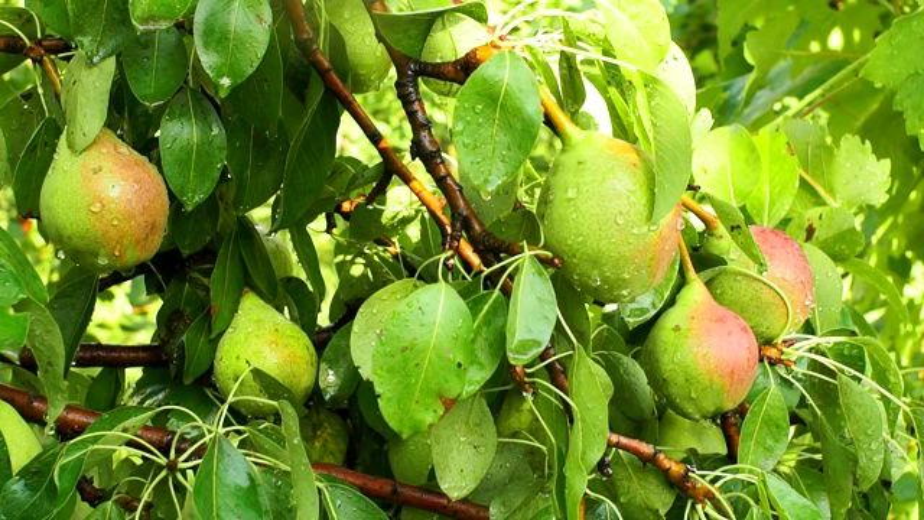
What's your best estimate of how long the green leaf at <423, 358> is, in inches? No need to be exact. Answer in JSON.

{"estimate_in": 3}

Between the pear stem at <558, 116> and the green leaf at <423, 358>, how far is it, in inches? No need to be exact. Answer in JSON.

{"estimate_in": 5}

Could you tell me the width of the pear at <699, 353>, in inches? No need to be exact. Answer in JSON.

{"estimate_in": 2}

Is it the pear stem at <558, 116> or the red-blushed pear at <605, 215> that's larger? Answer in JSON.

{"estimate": "red-blushed pear"}

